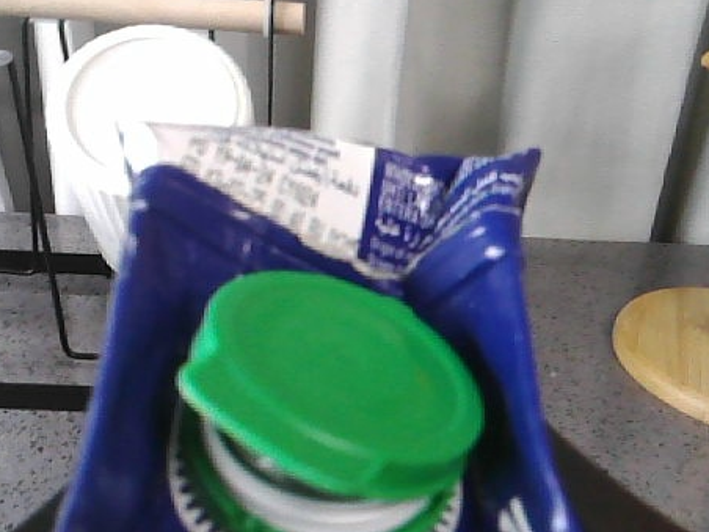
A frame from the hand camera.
closer to viewer the surface at (626, 441) vs the surface at (573, 451)	the surface at (573, 451)
lens-to-surface at (363, 297) distance	3.4 in
shallower of the surface at (245, 146) and the surface at (309, 96)	the surface at (245, 146)
